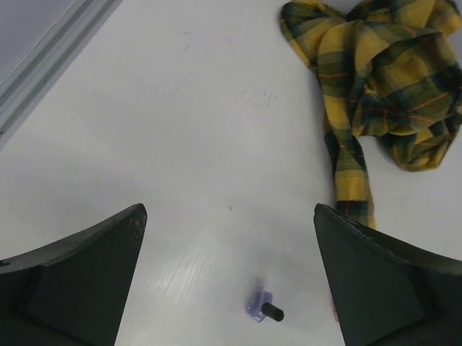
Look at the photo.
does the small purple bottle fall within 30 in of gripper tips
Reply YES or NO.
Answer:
YES
